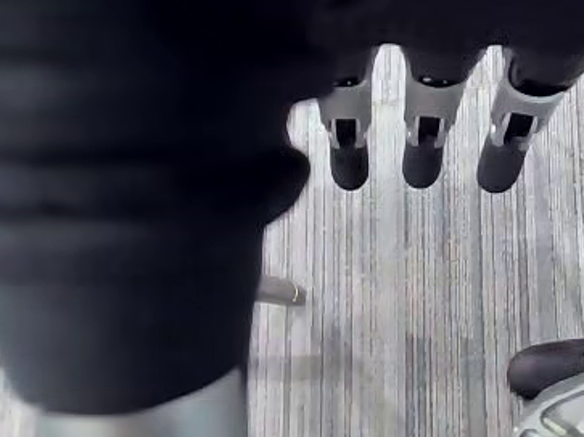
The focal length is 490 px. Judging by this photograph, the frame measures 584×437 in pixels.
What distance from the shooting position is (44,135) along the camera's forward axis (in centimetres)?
5.0

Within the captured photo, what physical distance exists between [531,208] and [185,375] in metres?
0.558

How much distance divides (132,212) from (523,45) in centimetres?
6.9

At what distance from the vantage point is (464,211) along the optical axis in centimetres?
57.7

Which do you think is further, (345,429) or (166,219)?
(345,429)

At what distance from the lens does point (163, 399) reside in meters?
0.063

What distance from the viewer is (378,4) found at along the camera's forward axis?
6.4cm

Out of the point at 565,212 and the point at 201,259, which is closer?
the point at 201,259

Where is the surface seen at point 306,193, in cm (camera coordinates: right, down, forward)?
(2.1, -3.3, 67.3)

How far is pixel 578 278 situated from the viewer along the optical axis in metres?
0.504

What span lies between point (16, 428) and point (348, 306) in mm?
576

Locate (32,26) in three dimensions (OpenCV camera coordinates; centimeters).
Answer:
(-2.2, -1.6, 4.6)

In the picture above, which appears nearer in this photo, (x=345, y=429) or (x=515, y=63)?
(x=515, y=63)

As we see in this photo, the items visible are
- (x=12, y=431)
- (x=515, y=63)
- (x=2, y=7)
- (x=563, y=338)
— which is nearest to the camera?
(x=2, y=7)

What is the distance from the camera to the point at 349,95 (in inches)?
5.71

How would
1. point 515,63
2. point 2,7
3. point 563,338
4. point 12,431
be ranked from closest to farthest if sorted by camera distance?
point 2,7
point 515,63
point 563,338
point 12,431

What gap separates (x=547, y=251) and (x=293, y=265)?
1.039 ft

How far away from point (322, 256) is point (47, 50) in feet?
1.976

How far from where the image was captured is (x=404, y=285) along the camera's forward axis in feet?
1.927

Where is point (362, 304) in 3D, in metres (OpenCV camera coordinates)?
(0.090, 0.109, 0.604)

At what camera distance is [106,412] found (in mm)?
63

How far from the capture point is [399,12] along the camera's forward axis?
0.228 ft

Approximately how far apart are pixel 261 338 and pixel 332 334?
0.102 m
